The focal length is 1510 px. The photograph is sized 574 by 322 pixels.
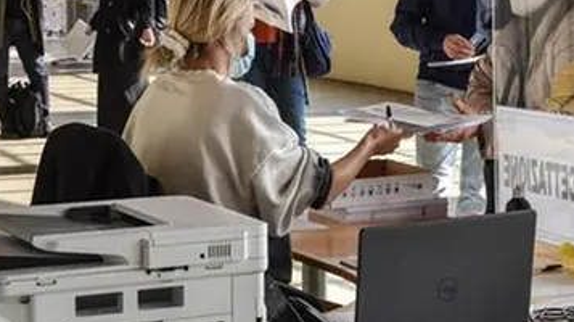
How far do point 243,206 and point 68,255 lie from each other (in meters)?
1.04

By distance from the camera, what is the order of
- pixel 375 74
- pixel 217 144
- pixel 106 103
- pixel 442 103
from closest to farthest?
pixel 217 144 → pixel 442 103 → pixel 106 103 → pixel 375 74

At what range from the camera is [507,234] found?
9.13 feet

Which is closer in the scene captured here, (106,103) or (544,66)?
(544,66)

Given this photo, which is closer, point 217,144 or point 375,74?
point 217,144

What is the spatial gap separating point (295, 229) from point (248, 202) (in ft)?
2.03

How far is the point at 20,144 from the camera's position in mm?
9844

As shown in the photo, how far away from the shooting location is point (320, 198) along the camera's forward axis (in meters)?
3.24

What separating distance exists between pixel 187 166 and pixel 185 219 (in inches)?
34.6

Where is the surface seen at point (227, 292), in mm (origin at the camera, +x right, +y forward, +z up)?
(-90, 2293, -198)

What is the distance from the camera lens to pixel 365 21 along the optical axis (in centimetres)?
1298

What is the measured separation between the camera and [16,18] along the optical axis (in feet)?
31.3

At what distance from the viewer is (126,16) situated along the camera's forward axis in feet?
25.4

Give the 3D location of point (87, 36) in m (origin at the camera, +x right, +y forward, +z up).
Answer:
(-1.46, 11.02, 0.91)

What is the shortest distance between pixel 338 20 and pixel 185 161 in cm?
1027

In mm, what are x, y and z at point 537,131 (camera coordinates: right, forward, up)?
(573, 3430, 68)

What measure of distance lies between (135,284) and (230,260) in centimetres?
15

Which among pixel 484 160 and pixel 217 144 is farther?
pixel 484 160

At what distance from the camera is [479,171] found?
18.2 ft

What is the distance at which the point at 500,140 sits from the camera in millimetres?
3580

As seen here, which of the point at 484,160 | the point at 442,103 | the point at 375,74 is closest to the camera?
the point at 484,160

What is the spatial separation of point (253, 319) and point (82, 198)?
2.84 feet

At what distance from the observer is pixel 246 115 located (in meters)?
3.20
